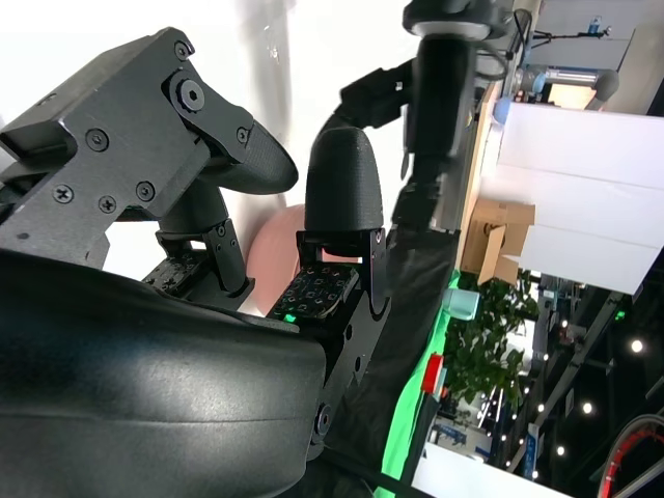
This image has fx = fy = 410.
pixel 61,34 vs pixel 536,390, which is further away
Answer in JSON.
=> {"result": "pixel 536,390"}
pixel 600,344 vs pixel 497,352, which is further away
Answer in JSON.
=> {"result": "pixel 600,344"}
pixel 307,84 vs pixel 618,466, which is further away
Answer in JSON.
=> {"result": "pixel 618,466"}
